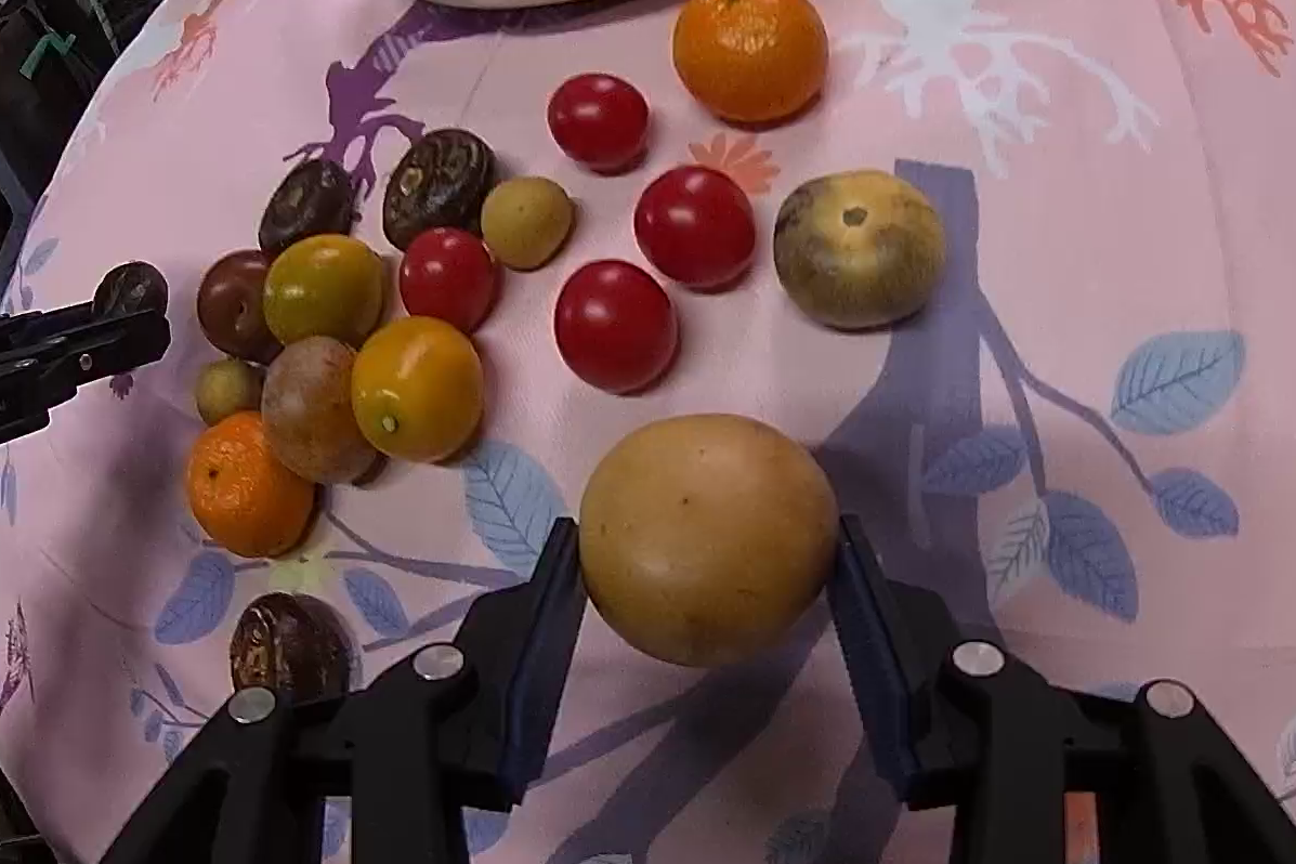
### i need the depth for the tan round fruit
(Unit: m) Just the number.
0.094

### Quick check: the tan round fruit wider than 0.03m? Return a boolean.
True

